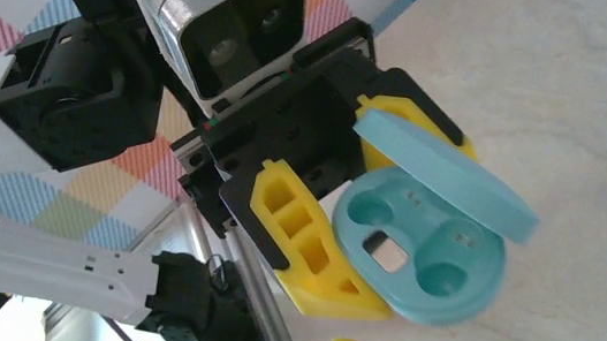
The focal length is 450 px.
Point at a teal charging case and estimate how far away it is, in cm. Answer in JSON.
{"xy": [424, 226], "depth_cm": 14.0}
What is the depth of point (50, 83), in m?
0.227
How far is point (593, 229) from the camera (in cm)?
37.8
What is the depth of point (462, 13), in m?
0.595
